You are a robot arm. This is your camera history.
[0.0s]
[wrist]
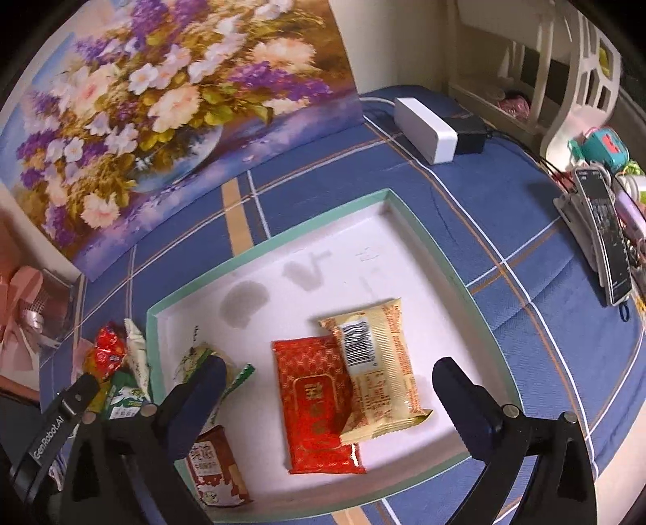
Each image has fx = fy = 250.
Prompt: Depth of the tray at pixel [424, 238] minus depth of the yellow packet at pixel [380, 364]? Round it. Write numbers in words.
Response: five centimetres

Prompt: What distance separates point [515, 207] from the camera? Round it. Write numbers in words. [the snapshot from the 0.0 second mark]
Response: twenty-one centimetres

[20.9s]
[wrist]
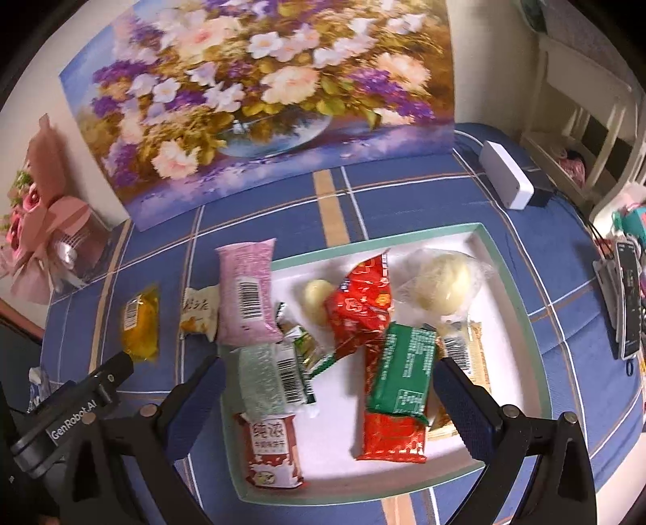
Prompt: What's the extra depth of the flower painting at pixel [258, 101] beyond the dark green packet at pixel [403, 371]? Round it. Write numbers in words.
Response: eight centimetres

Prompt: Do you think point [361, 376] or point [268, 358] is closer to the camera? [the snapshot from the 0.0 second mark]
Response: point [361, 376]

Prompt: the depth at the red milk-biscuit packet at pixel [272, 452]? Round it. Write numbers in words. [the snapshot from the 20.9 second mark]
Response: sixteen centimetres

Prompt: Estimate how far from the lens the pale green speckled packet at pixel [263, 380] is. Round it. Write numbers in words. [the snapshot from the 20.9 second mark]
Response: seventeen centimetres

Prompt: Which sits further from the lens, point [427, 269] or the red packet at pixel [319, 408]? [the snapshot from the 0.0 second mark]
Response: point [427, 269]

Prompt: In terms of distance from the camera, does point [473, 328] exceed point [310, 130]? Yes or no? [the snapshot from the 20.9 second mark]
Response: no

